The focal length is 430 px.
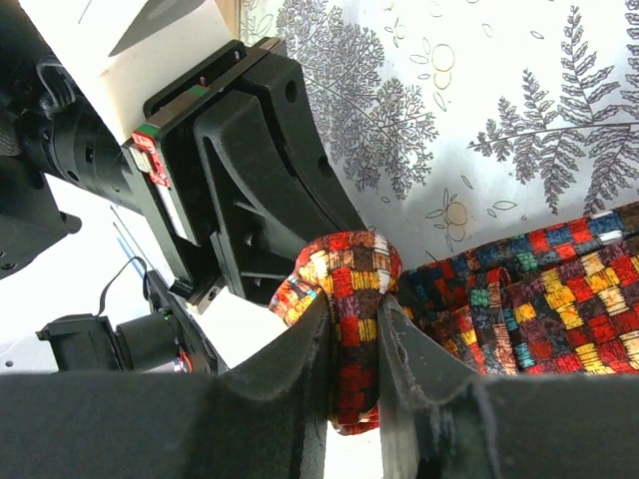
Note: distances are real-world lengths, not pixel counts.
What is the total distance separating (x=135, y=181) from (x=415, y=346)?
10.8 cm

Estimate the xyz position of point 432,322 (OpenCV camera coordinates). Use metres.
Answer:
(0.047, 0.034, 0.175)

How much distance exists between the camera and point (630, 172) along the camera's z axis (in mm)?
116

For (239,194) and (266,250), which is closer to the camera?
(239,194)

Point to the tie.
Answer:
(630,289)

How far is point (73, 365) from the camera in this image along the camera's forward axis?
0.444 m

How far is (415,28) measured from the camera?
0.546ft

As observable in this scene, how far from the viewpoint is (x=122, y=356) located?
486mm

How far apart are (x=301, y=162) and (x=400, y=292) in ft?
0.217

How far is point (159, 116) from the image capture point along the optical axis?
0.440 feet

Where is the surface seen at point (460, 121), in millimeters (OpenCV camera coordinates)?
(54, -45, 159)

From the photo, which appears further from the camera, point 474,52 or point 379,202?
point 379,202

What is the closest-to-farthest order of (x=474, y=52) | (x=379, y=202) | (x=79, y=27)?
(x=79, y=27)
(x=474, y=52)
(x=379, y=202)

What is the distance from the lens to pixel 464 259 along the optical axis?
0.166 metres

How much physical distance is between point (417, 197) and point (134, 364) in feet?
1.391

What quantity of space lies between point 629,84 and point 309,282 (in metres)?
0.107

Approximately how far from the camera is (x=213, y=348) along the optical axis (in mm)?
476

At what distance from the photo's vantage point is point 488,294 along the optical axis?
0.150 metres
